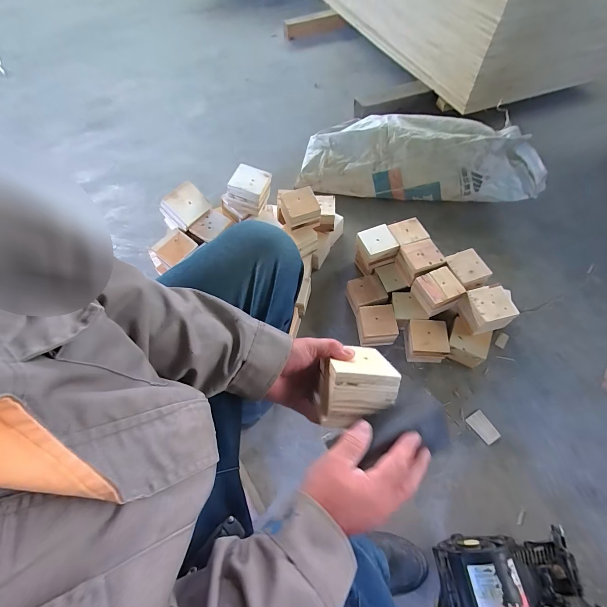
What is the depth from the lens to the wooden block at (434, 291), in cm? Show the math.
Edge pixels: (419, 304), (455, 276)
True span across the view ≈ 12.3 cm
Span in pixels = √((455 - 419)² + (304 - 276)²) = 46 px
Focal length ≈ 300 px
Distance = focal length × true span / span in pixels = 300 × 12.3 / 46 = 80.2 cm
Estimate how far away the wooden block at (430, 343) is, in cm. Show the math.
Edge pixels: (404, 341), (448, 341)
True span across the view ≈ 12.1 cm
Span in pixels = 448 - 404 = 44 px
Distance = focal length × true span / span in pixels = 300 × 12.1 / 44 = 82.5 cm
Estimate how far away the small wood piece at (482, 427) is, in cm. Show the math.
Edge pixels: (471, 414), (495, 442)
True span across the view ≈ 9.2 cm
Span in pixels = √((495 - 471)² + (442 - 414)²) = 37 px
Distance = focal length × true span / span in pixels = 300 × 9.2 / 37 = 74.6 cm
